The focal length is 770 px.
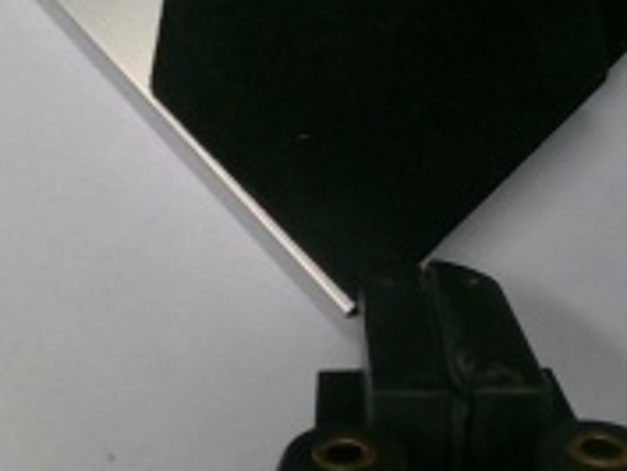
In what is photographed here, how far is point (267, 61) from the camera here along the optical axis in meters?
0.118

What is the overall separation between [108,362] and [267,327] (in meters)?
0.026

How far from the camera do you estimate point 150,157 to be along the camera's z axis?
0.123 metres

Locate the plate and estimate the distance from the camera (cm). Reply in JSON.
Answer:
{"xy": [387, 40], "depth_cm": 11.5}

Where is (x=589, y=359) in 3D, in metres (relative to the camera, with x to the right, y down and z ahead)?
(0.039, 0.017, 0.105)

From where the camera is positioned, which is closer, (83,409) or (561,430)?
(561,430)

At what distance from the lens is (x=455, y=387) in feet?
0.241

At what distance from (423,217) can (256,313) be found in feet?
0.094

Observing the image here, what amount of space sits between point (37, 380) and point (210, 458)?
30mm

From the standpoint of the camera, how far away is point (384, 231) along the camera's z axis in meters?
0.110

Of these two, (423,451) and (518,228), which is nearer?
(423,451)

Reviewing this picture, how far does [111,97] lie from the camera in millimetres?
126

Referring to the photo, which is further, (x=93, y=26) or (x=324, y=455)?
(x=93, y=26)

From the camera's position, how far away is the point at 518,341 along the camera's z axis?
78 mm

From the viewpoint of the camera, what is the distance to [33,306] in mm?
123

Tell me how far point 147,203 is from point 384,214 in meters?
0.038

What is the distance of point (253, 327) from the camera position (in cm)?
11.5

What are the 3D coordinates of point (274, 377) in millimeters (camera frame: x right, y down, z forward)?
(-6, 21, 113)
